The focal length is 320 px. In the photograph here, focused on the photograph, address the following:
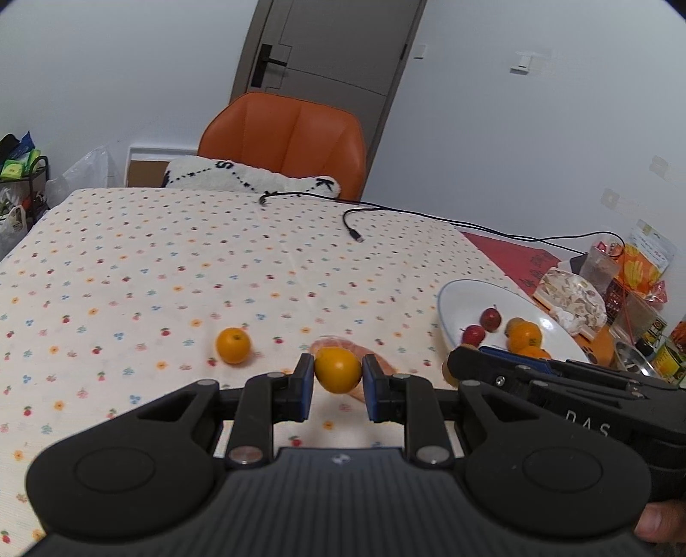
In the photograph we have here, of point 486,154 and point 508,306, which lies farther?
point 486,154

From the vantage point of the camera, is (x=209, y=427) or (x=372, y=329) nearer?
(x=209, y=427)

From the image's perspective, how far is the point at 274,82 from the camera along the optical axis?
1.354 meters

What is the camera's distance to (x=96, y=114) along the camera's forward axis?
3.490 ft

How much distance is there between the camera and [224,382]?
0.196 metres

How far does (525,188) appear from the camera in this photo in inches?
36.97

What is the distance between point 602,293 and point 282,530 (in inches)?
26.63

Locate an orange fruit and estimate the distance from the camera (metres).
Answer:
(338,370), 0.147 metres

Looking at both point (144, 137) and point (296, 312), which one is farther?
point (144, 137)

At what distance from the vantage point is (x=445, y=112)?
126.2 cm

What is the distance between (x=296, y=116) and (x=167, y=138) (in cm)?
92.2

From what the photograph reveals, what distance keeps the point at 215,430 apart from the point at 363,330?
0.209m

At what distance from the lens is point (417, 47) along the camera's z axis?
1.384 meters

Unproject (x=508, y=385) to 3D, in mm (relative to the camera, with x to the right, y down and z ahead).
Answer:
(78, 46, 129)

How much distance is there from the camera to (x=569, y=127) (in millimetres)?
745

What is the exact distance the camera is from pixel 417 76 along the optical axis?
1416 mm

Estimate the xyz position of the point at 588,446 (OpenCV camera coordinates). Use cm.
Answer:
(5.7, 3.7, 5.0)

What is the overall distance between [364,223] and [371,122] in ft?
4.727
